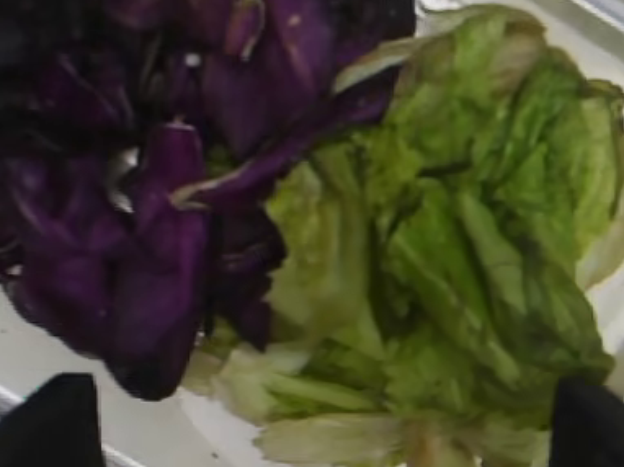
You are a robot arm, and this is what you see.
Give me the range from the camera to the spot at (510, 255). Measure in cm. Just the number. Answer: 17.2
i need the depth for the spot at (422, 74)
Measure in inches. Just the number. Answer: 6.9
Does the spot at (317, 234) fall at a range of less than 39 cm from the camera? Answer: yes
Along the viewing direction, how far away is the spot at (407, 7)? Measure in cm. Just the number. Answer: 18.8
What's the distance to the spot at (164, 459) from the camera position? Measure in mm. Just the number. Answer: 224
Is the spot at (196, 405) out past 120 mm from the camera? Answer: yes
